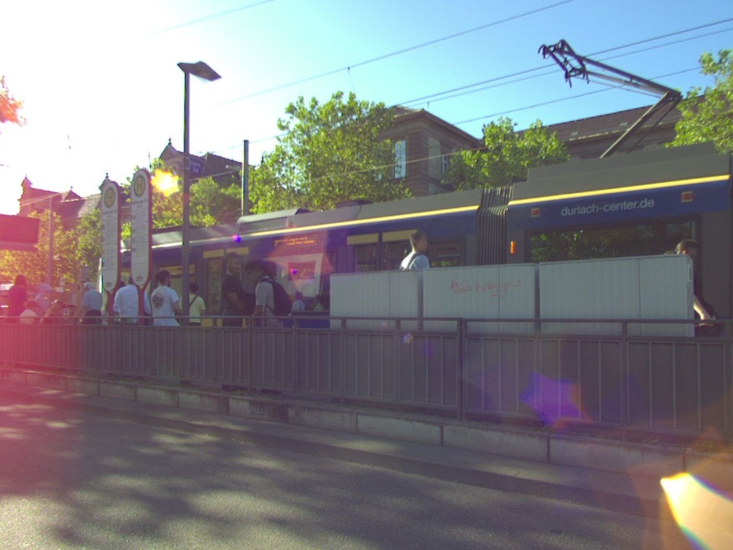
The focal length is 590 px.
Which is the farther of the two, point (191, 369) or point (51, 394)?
point (51, 394)

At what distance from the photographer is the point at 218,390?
25.1ft

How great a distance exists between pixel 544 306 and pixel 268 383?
3.34 m

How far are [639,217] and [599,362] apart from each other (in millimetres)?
3987

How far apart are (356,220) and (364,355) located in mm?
5409

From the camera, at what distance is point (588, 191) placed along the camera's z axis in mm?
8603

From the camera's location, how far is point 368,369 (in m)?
6.11

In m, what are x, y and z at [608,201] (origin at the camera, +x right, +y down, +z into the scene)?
(3.37, -0.98, 8.40)

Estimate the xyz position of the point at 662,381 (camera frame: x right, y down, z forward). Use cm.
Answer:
(225, 80, 455)

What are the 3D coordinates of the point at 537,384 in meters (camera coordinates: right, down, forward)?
(1.46, 0.92, 5.09)

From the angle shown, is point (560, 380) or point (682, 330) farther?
point (560, 380)

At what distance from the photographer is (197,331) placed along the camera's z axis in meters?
7.81

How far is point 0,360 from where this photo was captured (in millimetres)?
11277

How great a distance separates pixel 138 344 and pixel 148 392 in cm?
81

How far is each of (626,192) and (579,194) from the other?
25.0 inches

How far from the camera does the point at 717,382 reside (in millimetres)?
4355

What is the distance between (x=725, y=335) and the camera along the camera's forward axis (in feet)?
14.1

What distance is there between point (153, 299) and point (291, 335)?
3.66m

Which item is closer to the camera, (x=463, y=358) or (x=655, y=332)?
(x=655, y=332)

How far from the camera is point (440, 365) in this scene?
5.65m

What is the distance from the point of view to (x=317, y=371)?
653cm

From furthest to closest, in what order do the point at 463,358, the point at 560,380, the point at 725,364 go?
1. the point at 463,358
2. the point at 560,380
3. the point at 725,364

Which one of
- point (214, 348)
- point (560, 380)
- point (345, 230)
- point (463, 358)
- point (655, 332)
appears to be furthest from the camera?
point (345, 230)
